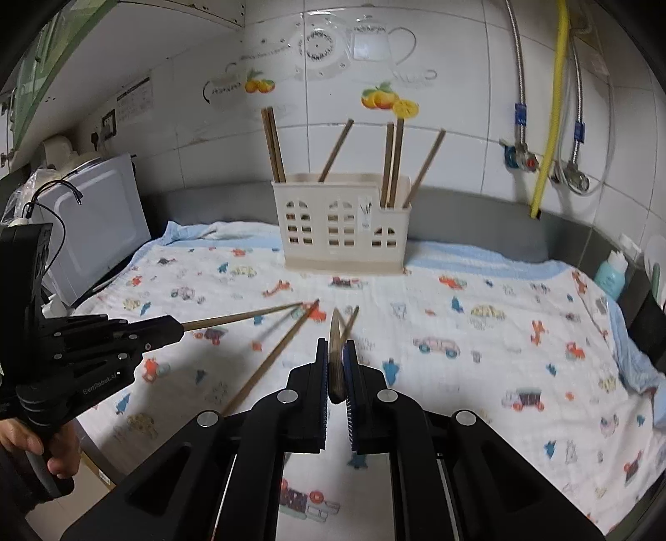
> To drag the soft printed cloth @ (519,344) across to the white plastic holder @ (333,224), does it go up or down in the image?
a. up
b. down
a.
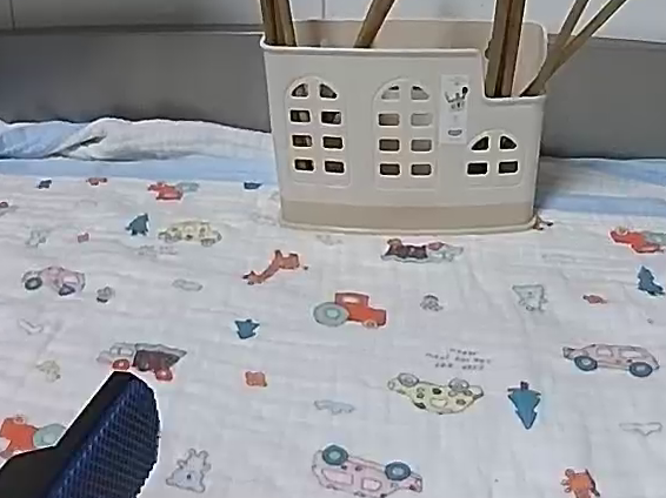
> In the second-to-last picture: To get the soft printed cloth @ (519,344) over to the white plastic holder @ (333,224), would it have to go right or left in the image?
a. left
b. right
a.
